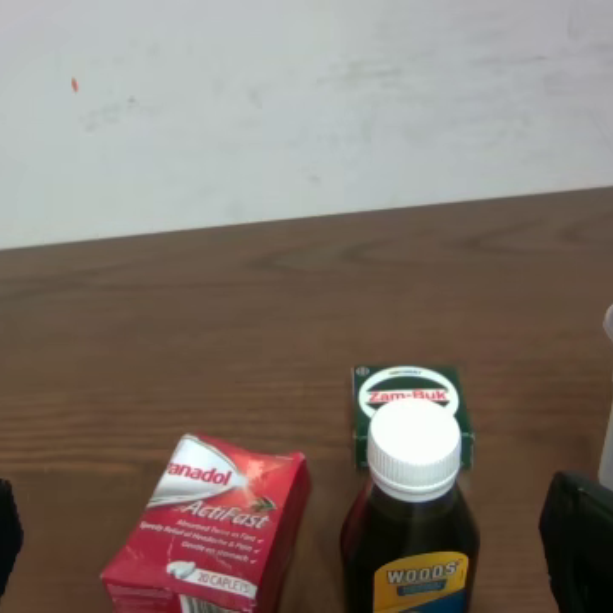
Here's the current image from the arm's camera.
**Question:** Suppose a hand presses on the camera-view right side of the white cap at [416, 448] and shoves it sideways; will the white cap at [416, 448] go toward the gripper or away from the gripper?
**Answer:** toward the gripper

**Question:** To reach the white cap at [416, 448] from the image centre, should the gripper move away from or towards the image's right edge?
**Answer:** towards

